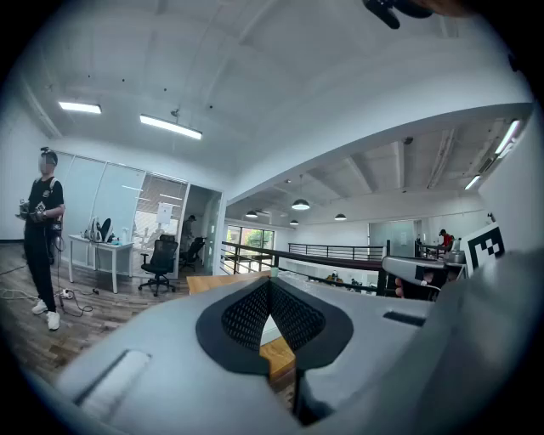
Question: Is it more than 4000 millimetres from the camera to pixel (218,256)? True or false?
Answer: False.

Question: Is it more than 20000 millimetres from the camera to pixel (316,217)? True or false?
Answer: False.

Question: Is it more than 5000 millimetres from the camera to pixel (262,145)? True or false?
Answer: False.

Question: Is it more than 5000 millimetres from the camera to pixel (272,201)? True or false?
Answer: True.

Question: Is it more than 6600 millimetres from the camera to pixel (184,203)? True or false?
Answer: False.

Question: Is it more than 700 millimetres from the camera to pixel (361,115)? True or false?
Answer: True.

